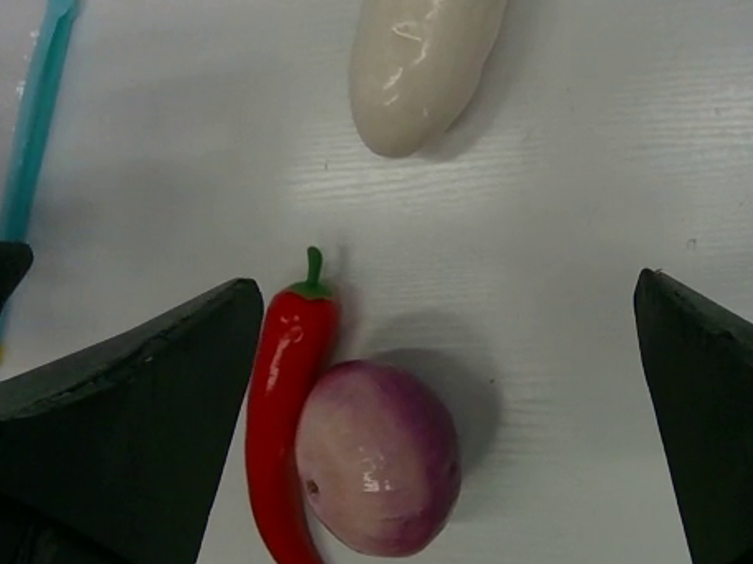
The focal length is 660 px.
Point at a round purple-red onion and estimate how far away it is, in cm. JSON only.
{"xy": [378, 469], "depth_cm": 23.5}
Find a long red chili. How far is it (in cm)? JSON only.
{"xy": [298, 333], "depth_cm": 28.3}
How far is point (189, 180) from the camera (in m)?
0.32
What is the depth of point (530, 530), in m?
0.29
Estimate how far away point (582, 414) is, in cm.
28.3
